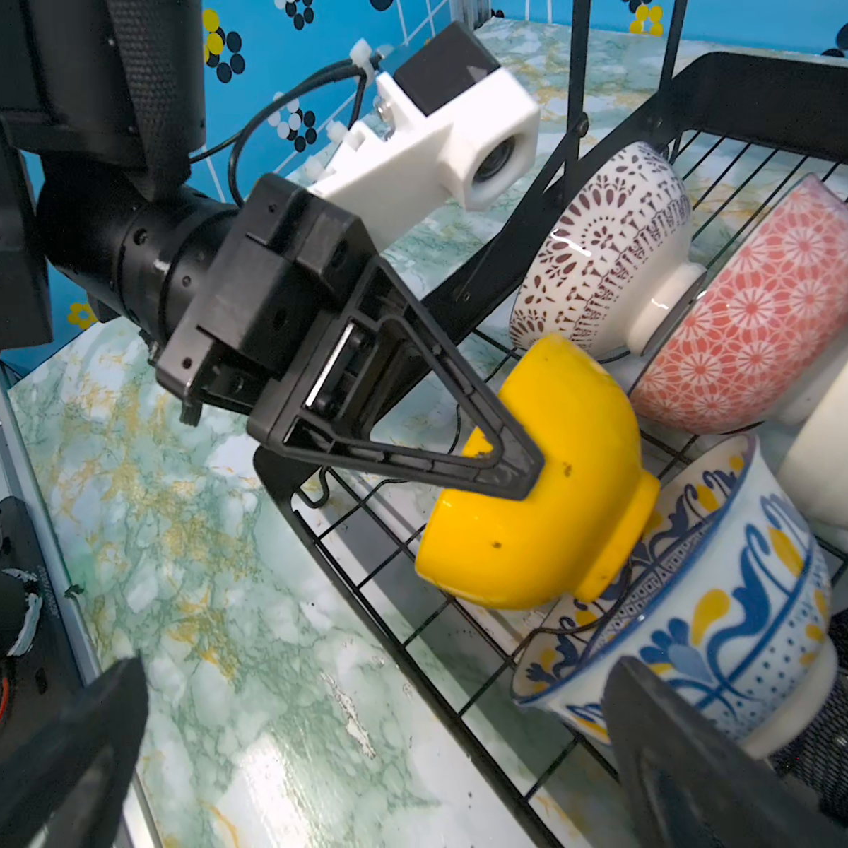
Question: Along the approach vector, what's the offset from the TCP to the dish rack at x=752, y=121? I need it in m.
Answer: Roughly 0.320 m ahead of the tips.

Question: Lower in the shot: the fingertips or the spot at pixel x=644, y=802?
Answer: The spot at pixel x=644, y=802 is lower in the shot.

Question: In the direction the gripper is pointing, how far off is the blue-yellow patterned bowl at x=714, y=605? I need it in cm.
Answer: 2.7 cm from the fingertips.

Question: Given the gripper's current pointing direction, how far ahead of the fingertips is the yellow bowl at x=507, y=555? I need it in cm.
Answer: Approx. 5.6 cm.

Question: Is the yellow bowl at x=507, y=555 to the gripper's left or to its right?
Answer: Hmm, right.

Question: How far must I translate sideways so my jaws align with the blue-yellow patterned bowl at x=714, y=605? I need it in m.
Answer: 0.090 m to the right to line up with the blue-yellow patterned bowl at x=714, y=605.

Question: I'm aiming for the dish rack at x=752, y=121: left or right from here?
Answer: It's right for the dish rack at x=752, y=121.

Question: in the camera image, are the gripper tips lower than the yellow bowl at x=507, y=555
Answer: Yes.

